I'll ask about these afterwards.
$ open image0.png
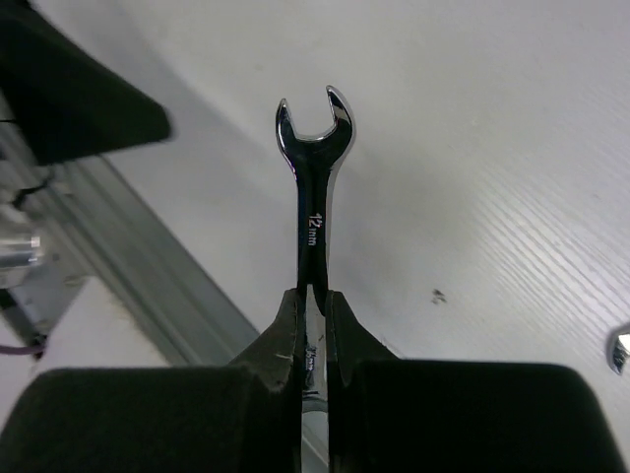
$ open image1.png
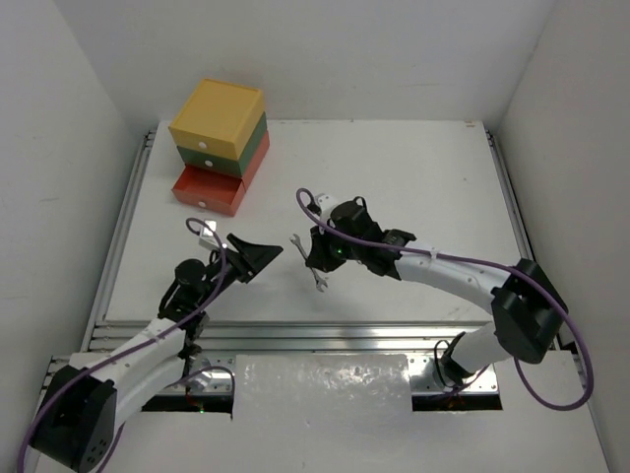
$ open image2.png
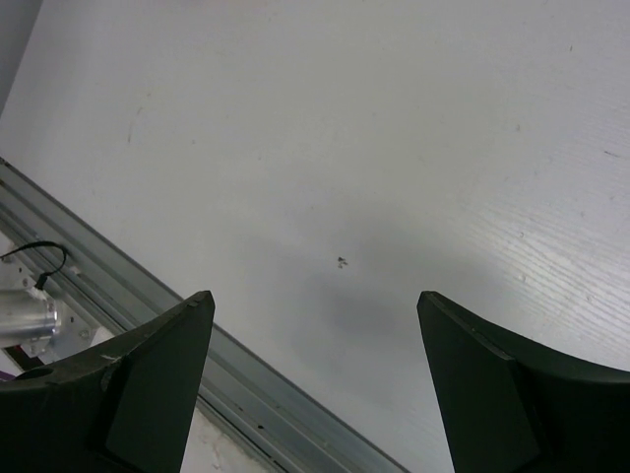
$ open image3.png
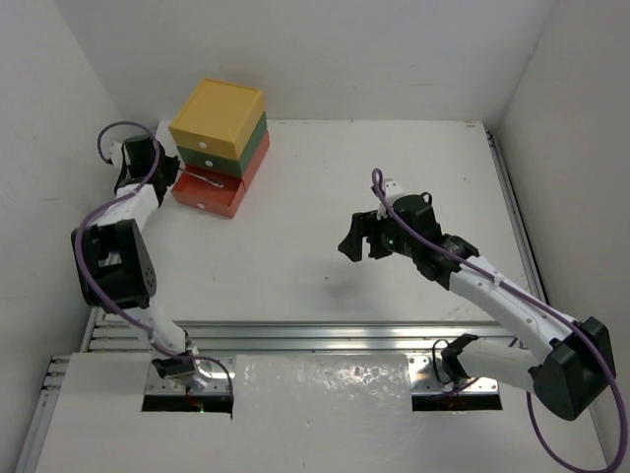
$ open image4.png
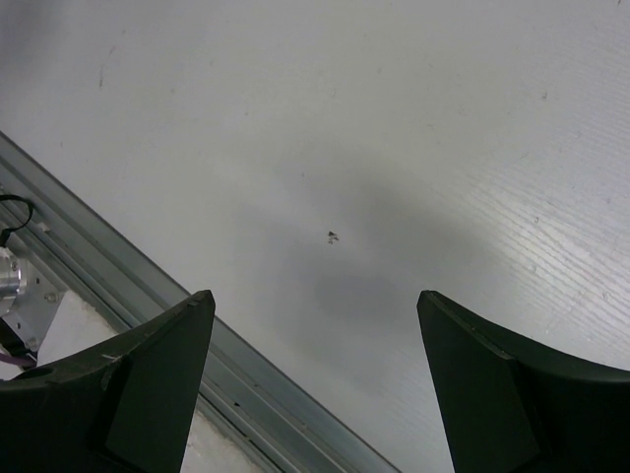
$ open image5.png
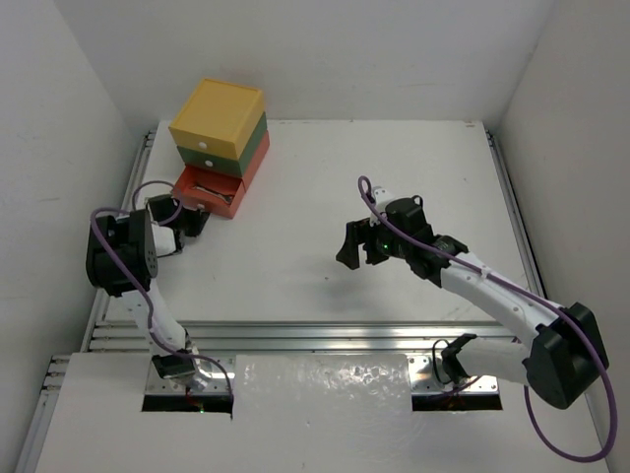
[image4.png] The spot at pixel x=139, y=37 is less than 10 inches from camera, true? no
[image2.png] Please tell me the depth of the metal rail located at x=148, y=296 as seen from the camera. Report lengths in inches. 17.0
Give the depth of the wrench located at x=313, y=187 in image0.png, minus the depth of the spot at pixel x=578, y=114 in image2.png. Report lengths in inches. -5.3
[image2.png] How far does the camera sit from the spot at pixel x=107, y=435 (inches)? 3.0
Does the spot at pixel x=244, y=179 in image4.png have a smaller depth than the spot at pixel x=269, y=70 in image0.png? no
